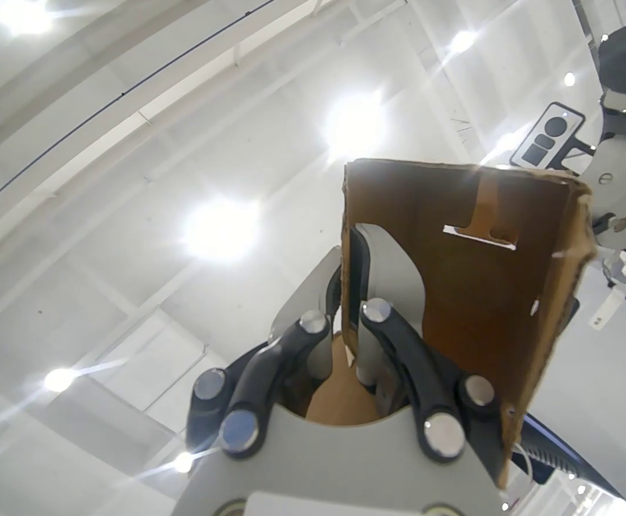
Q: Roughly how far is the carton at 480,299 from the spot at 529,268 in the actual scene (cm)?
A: 2.9 cm.
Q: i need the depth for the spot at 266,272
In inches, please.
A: 200.9 in.
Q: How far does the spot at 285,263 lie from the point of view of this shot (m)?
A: 5.047 m.
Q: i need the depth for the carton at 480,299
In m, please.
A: 0.143 m.
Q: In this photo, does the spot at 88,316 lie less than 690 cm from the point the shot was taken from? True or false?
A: True.
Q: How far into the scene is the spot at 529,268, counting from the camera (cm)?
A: 12.4 cm.
